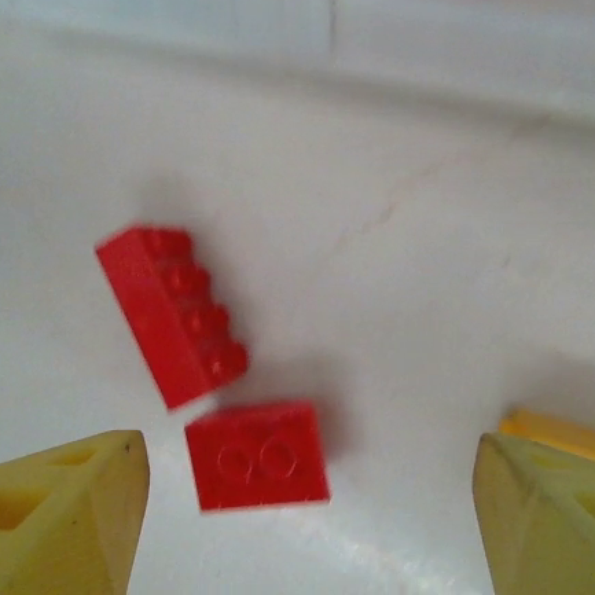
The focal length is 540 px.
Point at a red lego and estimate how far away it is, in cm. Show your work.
Pixel: (179, 327)
Edges: (134, 227), (211, 389)
Apparent size = √((211 - 134)² + (389 - 227)²) = 179 px
Physical size ≈ 6.1 cm
Distance = focal length × physical size / apparent size = 540 × 6.1 / 179 = 18.4 cm
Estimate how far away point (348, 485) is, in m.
0.20
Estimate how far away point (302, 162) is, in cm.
20.0
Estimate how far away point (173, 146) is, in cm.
21.3
